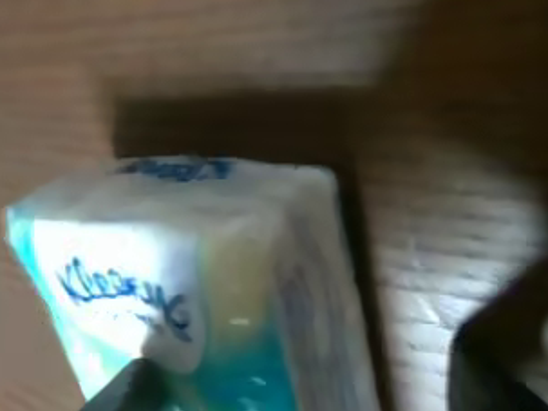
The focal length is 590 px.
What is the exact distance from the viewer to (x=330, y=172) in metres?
0.09

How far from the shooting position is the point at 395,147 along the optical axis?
85 millimetres

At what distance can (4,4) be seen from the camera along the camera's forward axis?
0.12m

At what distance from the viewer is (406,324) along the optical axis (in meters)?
0.10

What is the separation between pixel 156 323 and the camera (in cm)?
8.7

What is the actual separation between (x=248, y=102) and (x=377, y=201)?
0.03 m

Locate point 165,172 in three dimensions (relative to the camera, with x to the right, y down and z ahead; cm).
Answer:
(-1.8, -0.6, 9.8)

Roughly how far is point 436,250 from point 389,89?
26mm

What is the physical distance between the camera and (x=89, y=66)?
0.360 ft

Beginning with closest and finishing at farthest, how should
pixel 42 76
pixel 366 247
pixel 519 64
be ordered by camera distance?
pixel 519 64, pixel 366 247, pixel 42 76

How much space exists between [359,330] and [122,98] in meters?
0.06

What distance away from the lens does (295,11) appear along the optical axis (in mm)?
83

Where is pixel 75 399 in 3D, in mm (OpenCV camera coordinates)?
(-59, 57, 178)

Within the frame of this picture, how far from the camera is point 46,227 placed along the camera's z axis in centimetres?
9.2

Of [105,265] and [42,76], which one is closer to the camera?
[105,265]

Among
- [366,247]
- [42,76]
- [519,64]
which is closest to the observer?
[519,64]

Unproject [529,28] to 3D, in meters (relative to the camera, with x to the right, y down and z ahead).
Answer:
(0.030, -0.021, 0.068)

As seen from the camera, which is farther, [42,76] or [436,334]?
[42,76]

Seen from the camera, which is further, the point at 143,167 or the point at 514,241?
the point at 143,167

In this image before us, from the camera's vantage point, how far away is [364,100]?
8.4 cm

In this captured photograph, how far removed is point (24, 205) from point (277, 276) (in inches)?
1.85

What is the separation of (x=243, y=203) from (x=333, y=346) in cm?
2.8
